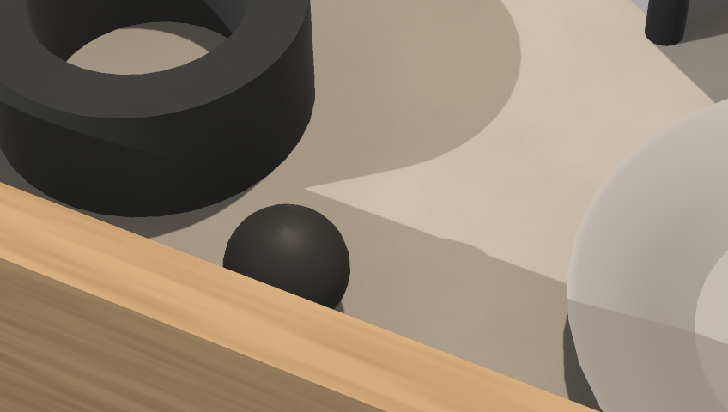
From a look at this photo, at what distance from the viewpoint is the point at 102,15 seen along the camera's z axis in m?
0.64

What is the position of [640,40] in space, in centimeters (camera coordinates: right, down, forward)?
(10.1, -6.0, 63.7)

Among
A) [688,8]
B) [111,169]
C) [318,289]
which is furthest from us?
[688,8]

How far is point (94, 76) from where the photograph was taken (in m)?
0.56

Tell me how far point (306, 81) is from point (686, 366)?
0.16 m

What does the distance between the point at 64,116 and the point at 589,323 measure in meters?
0.18

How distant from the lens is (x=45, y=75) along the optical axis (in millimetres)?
563

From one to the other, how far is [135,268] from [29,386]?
6.5 cm

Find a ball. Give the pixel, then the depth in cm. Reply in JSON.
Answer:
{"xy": [292, 252], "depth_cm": 52.6}

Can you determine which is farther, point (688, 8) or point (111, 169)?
point (688, 8)

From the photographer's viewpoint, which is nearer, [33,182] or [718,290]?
[718,290]

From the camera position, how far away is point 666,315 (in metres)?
0.55

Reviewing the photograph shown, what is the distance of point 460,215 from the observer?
58.4 cm

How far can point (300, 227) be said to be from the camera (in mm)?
531

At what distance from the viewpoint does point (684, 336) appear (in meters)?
0.54

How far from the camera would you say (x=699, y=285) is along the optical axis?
0.56 meters

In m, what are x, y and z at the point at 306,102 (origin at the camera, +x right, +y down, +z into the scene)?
(-0.020, -0.036, 0.605)

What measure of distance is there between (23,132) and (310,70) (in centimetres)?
10.0
